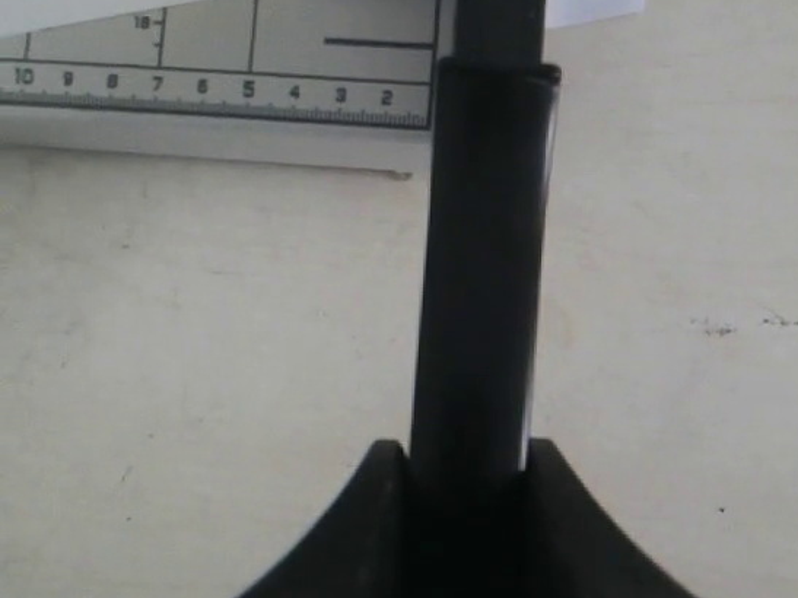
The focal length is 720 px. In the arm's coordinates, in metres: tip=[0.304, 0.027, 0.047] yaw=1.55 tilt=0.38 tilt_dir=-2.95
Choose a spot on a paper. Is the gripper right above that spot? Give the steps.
Paper: at (34, 6)
Spot straight below the gripper: (459, 496)
Error right in the picture ~ -0.098 m
Error up in the picture ~ 0.098 m
Picture right, in the arm's axes = (cos(yaw), sin(yaw)) = (cos(1.55), sin(1.55)) = (0.021, 1.000)
Picture up, in the arm's axes = (-sin(yaw), cos(yaw)) = (-1.000, 0.021)
Move = error right * picture right + error up * picture up = -0.098 * (0.021, 1.000) + 0.098 * (-1.000, 0.021) = (-0.100, -0.096) m
New position = tip + move = (0.304, 0.027) + (-0.100, -0.096) = (0.204, -0.069) m
Length of the move = sqrt((-0.100)**2 + (-0.096)**2) = 0.139 m
Lined up (within 0.02 m)? 0.139 >= 0.02, so no
